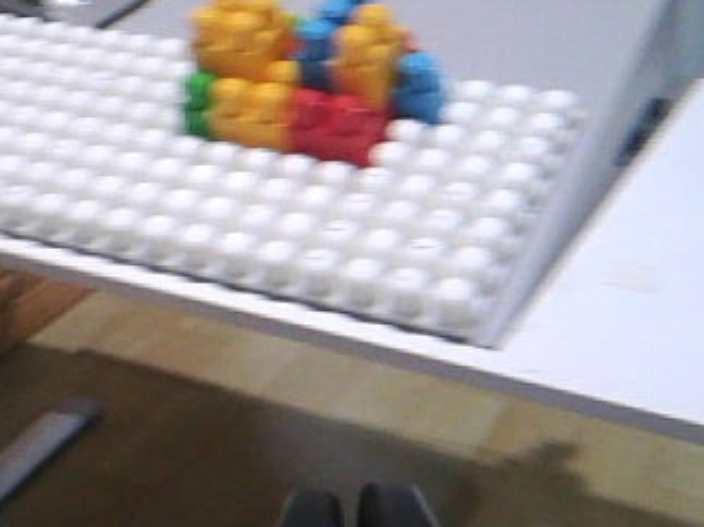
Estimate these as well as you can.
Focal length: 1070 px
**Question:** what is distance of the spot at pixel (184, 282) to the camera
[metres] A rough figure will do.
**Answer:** 0.73 m.

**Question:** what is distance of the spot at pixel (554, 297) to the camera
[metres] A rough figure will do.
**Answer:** 0.70 m.

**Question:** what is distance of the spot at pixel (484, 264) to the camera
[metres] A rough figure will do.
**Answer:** 0.67 m.

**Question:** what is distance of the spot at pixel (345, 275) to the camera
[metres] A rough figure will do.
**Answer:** 0.68 m.

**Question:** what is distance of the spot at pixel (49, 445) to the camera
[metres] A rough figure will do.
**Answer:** 1.58 m.

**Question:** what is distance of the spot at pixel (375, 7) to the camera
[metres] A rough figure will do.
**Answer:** 0.78 m.

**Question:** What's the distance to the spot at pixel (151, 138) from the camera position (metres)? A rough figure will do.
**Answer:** 0.82 m.

